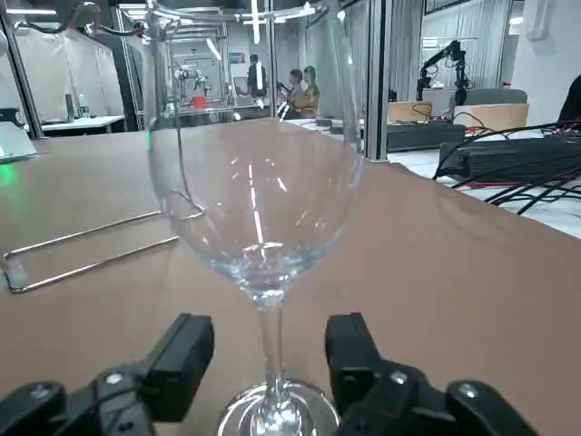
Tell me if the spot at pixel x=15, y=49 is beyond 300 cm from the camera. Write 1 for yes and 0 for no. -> 0
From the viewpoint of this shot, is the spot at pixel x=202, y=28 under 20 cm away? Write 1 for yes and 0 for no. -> 1
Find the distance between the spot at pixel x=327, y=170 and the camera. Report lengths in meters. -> About 0.113 m.
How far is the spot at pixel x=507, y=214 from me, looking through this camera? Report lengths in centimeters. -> I'd say 45.7 cm.
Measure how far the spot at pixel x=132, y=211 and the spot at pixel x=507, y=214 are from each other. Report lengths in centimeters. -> Approximately 54.6 cm.
